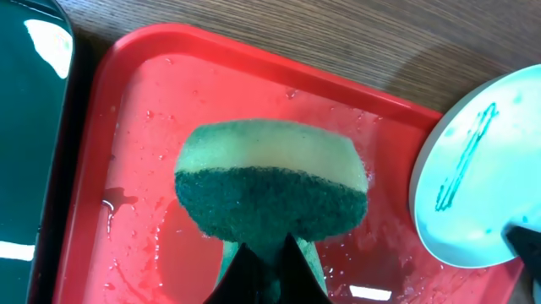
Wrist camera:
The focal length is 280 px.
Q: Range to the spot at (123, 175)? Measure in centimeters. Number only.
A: 18.2
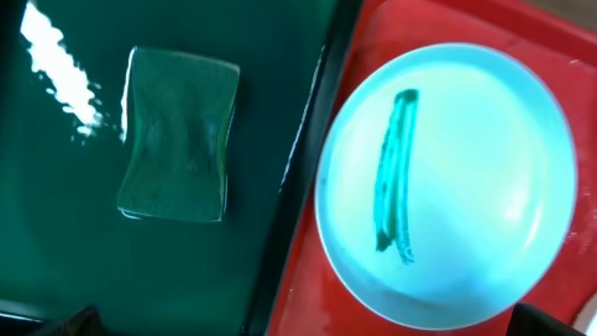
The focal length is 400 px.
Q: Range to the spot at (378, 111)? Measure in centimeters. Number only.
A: 26.0
